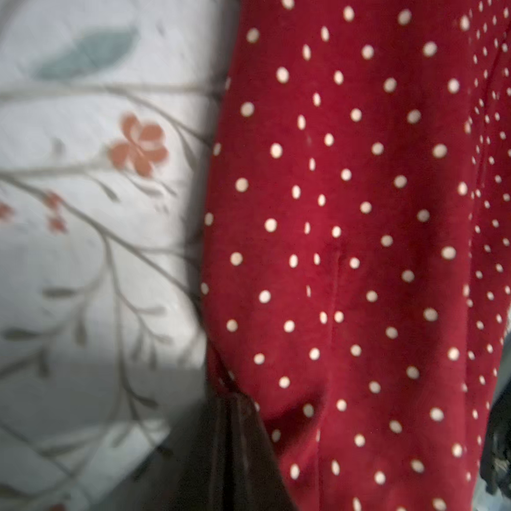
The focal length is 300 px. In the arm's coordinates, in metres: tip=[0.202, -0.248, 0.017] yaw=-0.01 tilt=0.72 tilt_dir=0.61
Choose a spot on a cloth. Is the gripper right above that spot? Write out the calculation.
Cloth: pixel (391, 86)
Where the gripper would land: (218, 408)
Error right in the image ≈ 0.060 m
Error up in the image ≈ 0.102 m
Image right, in the arm's axes = (cos(yaw), sin(yaw)) = (cos(-0.01), sin(-0.01)) = (1.000, -0.010)
Image up, in the arm's axes = (-sin(yaw), cos(yaw)) = (0.010, 1.000)
Move = error right × image right + error up × image up = 0.060 × (1.000, -0.010) + 0.102 × (0.010, 1.000) = (0.061, 0.101) m
Goal = tip + move = (0.202, -0.248) + (0.061, 0.101) = (0.263, -0.147) m
Length of the move = √(0.061² + 0.101²) = 0.118 m
Lined up (within 0.02 m)? 0.118 ≥ 0.02, so no
